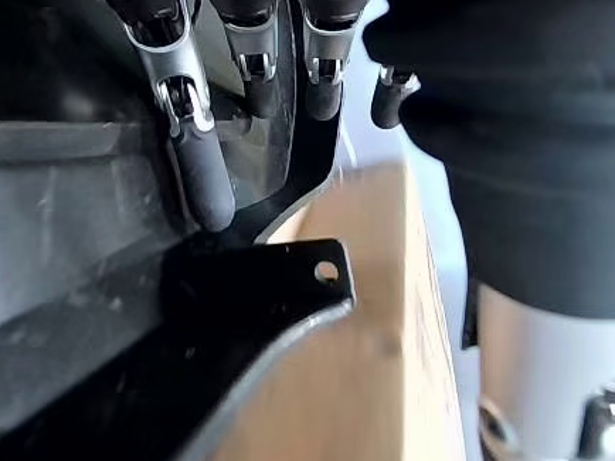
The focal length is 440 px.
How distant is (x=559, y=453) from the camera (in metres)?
0.087

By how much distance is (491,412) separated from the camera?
0.092m

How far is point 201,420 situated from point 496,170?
0.063 metres

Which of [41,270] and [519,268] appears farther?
[41,270]

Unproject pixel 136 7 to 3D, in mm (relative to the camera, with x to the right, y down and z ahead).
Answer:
(-39, -51, 97)

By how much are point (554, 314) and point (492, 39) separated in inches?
1.56

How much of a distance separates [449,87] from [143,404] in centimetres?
7.8

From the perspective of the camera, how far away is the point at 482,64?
0.057 m

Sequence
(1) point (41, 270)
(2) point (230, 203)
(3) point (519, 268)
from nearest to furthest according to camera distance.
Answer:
(3) point (519, 268) → (1) point (41, 270) → (2) point (230, 203)

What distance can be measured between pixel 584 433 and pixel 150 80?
0.119 meters

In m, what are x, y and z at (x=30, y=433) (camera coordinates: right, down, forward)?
(-0.051, 0.037, 0.080)

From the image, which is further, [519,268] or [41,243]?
[41,243]

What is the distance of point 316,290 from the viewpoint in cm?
11.8

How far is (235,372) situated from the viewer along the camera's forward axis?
0.092m

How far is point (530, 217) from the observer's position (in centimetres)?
6.3

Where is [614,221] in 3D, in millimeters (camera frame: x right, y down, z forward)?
(36, -1, 55)

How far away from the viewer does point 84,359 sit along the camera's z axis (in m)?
0.097

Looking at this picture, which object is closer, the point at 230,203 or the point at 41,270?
the point at 41,270

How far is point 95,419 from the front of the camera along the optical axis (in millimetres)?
82

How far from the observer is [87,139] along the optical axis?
10.6cm

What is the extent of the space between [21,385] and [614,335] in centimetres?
10.1

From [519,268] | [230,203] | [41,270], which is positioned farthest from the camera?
[230,203]

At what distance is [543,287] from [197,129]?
92 millimetres
